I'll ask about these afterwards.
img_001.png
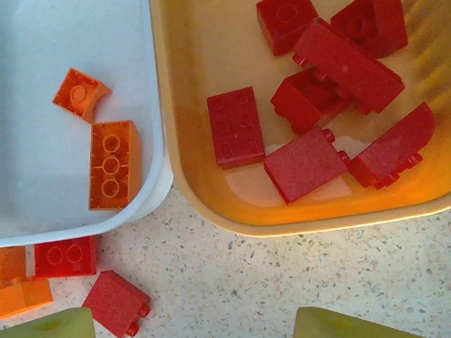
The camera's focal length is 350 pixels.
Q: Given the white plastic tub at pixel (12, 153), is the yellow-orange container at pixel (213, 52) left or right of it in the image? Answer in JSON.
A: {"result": "right"}
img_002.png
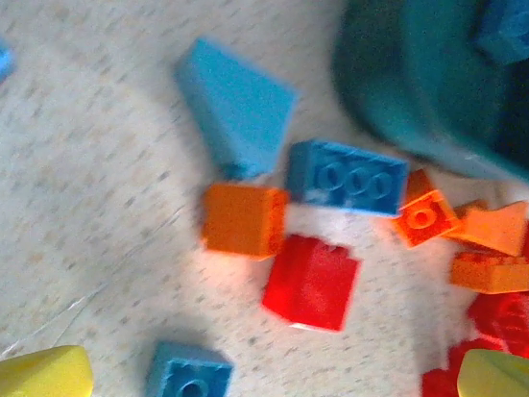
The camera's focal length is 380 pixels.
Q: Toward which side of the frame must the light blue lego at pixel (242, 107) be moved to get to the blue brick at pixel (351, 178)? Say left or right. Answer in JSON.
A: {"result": "right"}
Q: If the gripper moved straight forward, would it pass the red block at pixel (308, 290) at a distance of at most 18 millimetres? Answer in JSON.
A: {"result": false}
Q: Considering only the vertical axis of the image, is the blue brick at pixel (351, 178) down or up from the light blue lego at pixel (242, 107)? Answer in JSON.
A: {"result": "down"}
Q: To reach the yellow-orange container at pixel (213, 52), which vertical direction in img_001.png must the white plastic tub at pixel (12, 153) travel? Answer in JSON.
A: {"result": "up"}
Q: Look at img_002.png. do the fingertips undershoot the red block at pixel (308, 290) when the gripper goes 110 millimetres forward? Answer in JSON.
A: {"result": false}
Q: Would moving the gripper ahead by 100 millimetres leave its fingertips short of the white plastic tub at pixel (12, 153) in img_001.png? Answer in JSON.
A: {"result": true}
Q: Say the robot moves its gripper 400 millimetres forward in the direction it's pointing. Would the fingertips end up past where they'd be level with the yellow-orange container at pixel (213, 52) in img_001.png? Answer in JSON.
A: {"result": true}
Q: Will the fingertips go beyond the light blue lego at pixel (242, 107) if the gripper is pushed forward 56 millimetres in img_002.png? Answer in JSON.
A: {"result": false}
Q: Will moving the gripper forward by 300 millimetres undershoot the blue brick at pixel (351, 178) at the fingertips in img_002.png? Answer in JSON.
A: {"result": false}
